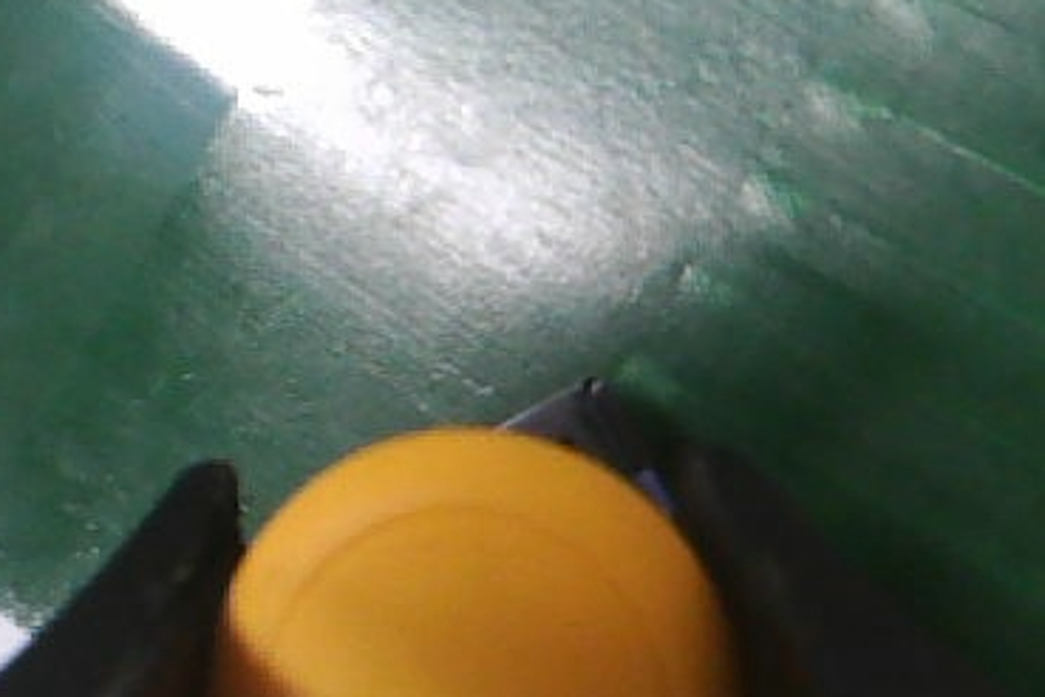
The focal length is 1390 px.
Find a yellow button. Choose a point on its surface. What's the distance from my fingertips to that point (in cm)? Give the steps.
Where the fingertips would meet: at (489, 567), depth ≈ 11.7 cm
Yellow button: at (477, 687), depth ≈ 8.9 cm
Forward = object depth - fingertip depth = 8.9 - 11.7 = -2.8 cm
Right of the fingertips ≈ -0.1 cm
Down from the fingertips ≈ 0.0 cm
Total distance = sqrt(forward^2 + right^2 + down^2) = sqrt((-2.8)^2 + (-0.1)^2 + 0.0^2) = 2.8 cm
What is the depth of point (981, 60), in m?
0.179
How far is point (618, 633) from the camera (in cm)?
9.0
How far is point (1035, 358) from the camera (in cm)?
17.5
